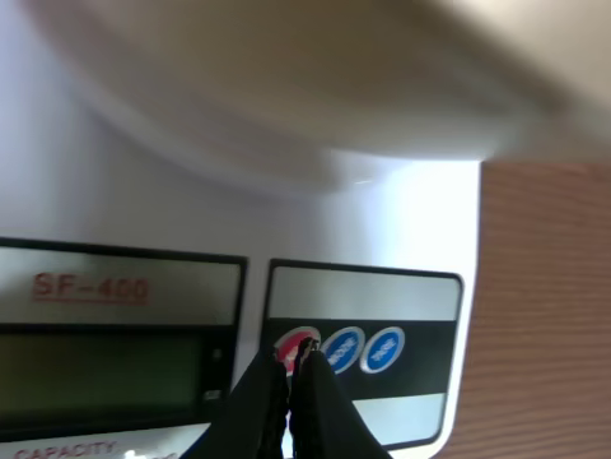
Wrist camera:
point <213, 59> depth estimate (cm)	9.2
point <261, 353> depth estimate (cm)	9.2
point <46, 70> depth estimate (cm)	8.0
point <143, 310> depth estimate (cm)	9.1
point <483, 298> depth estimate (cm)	16.7
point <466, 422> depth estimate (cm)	16.0
